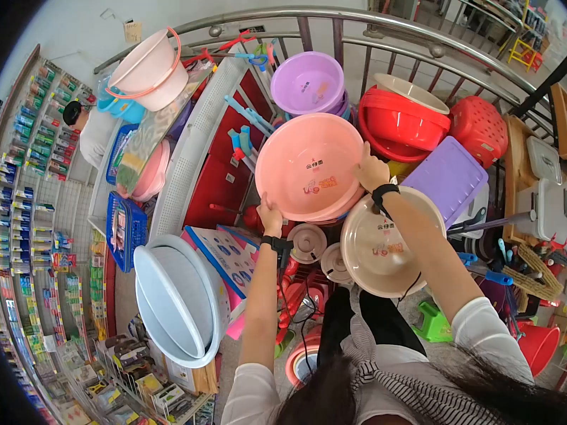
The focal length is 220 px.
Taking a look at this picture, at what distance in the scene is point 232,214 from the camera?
4.273ft

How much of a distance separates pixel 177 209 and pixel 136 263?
1.226ft

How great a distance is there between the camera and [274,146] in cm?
67.6

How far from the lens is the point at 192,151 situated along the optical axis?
0.85 metres

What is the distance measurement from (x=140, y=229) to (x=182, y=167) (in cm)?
30.9

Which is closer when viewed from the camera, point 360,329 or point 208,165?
point 360,329

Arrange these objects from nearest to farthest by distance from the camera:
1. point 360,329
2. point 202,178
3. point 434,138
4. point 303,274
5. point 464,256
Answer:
point 360,329, point 464,256, point 434,138, point 202,178, point 303,274

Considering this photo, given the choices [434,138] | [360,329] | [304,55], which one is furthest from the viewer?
[304,55]

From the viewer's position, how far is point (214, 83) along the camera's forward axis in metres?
0.81

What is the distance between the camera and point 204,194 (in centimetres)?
100.6

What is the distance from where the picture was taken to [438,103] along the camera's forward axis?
2.107 feet

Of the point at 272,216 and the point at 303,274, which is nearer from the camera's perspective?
the point at 272,216

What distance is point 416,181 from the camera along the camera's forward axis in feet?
2.34

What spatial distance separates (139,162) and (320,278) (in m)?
1.17

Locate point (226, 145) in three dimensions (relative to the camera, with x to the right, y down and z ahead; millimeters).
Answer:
(-292, -338, 1040)

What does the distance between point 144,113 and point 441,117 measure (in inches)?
51.94

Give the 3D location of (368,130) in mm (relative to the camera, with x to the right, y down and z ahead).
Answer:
(342, -339, 795)

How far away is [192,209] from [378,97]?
3.081ft

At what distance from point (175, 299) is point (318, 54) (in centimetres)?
97.8

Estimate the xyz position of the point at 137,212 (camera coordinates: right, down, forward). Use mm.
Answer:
(-529, 3, 657)

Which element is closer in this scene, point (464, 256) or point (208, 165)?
point (464, 256)

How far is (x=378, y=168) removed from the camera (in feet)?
1.48

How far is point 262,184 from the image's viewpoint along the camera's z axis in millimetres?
671
